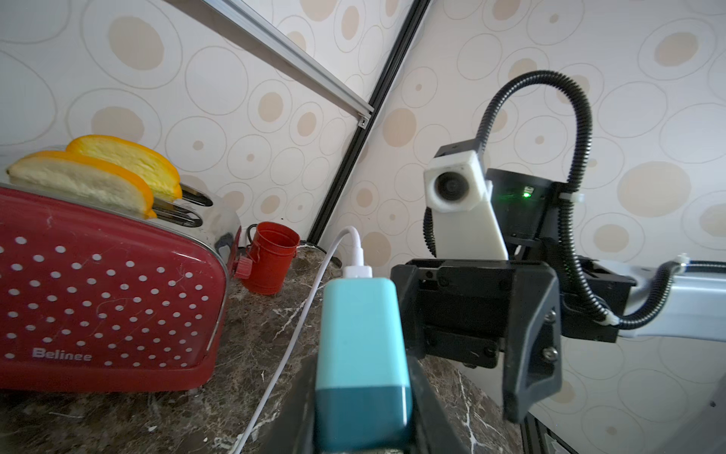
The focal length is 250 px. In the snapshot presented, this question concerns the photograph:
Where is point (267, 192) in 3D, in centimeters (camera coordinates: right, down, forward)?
(-24.2, -8.3, 66.4)

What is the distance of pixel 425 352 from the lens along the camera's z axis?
0.194 m

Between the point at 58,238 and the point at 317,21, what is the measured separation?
0.512 m

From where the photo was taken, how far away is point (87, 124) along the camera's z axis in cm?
34.3

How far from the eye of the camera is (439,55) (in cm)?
68.3

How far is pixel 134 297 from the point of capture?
250 mm

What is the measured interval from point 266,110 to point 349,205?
0.390 metres

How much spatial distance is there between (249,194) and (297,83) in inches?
10.56

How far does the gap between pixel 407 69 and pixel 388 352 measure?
80.4 centimetres

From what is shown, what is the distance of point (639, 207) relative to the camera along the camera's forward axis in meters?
0.517

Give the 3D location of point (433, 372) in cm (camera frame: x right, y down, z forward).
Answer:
(16.9, 31.5, 58.5)

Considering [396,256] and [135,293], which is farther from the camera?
[396,256]

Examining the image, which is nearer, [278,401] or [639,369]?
[278,401]

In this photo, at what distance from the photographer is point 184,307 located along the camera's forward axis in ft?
0.895

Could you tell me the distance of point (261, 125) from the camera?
54.0 centimetres

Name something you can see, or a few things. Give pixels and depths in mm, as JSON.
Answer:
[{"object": "toaster", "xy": [110, 299], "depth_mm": 243}, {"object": "teal adapter", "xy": [360, 337], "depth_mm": 76}]

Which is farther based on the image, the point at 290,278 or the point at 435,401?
the point at 290,278

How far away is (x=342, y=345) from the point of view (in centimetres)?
7.4
